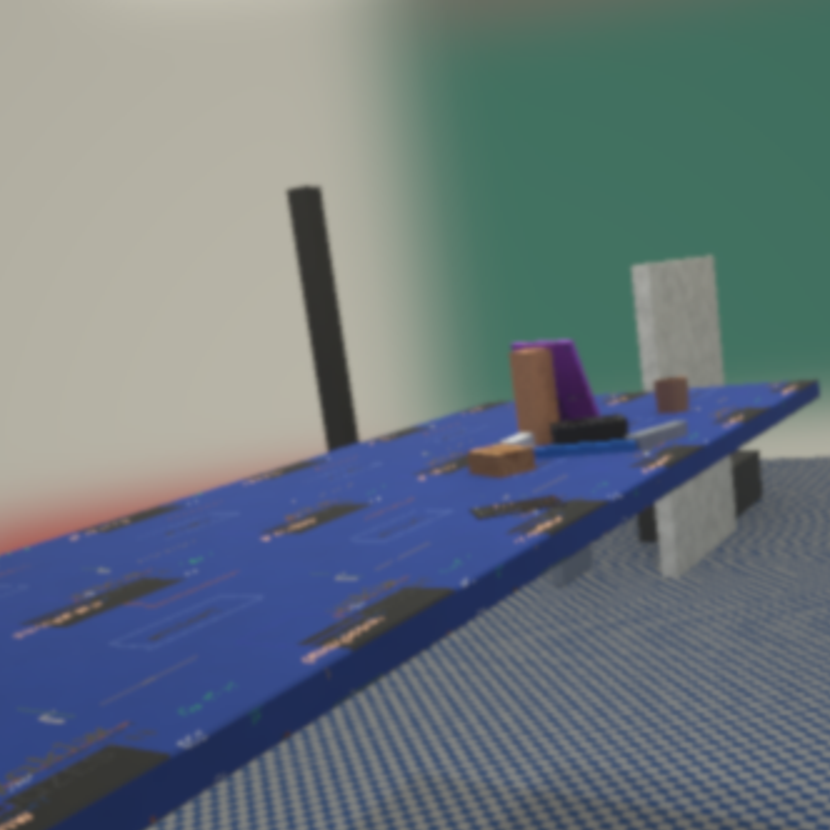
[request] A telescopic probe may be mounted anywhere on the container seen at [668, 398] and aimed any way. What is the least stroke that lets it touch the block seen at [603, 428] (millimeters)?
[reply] 196 millimetres
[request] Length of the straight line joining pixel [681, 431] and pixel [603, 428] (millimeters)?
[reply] 95 millimetres
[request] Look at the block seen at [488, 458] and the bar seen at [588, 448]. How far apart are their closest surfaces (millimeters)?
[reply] 39 millimetres
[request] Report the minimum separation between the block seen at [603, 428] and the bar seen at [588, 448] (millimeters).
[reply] 13 millimetres
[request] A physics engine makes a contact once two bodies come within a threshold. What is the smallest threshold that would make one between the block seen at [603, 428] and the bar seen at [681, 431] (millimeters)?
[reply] 18 millimetres
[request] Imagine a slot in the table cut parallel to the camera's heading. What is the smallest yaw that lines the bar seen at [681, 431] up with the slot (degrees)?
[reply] 50°
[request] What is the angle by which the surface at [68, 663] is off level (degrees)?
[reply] 0°
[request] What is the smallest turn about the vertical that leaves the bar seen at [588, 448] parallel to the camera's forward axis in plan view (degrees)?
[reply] 67°
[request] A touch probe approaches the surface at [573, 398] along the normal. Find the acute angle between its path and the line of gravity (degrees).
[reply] 73°
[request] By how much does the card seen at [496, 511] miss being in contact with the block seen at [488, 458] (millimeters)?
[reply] 142 millimetres
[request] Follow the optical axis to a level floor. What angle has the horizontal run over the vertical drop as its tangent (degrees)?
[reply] 84°
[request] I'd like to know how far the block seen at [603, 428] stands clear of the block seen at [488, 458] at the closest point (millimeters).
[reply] 72 millimetres
